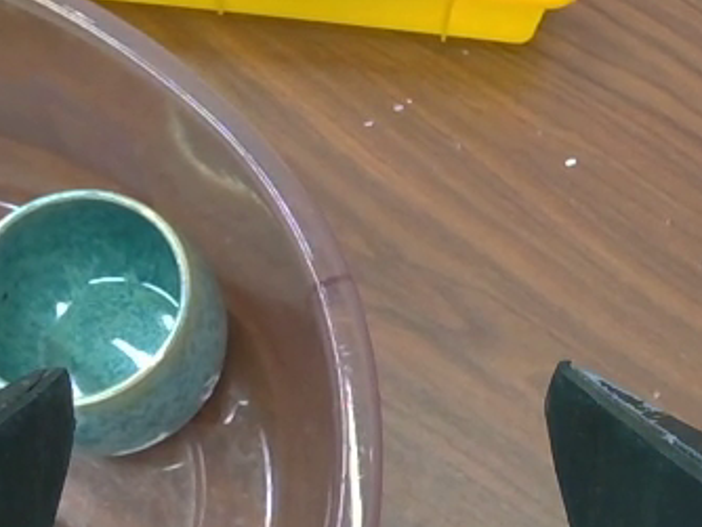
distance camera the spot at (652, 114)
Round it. The camera sees the spot at (652, 114) at a depth of 45 centimeters.
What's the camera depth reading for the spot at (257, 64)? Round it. In camera coordinates, the spot at (257, 64) has a depth of 46 centimeters.
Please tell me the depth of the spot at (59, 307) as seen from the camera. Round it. Measured from the camera, the spot at (59, 307) is 39 centimeters away.
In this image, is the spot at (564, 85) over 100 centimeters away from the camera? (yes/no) no
